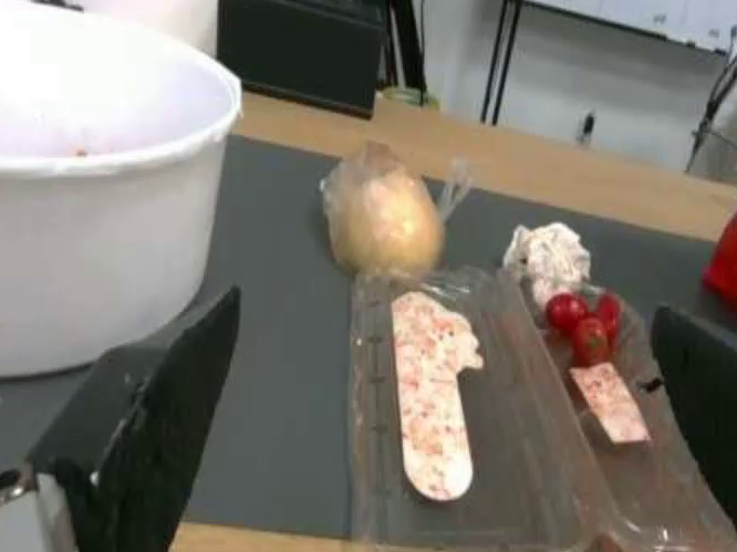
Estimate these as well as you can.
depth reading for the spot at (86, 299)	259 mm
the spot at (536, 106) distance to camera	3106 mm
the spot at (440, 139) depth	714 mm
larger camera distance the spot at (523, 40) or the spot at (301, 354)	the spot at (523, 40)
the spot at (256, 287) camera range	369 mm
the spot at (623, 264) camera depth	519 mm
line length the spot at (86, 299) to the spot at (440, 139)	529 mm
